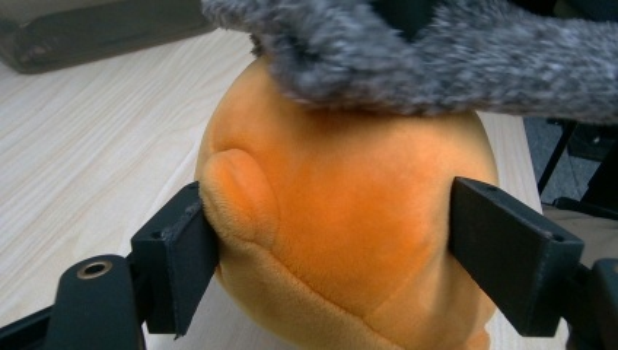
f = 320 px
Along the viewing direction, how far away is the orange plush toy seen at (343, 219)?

Maybe 7.5 cm.

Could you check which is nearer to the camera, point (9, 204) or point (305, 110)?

Point (305, 110) is closer.

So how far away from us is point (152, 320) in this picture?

6.9 cm or so.

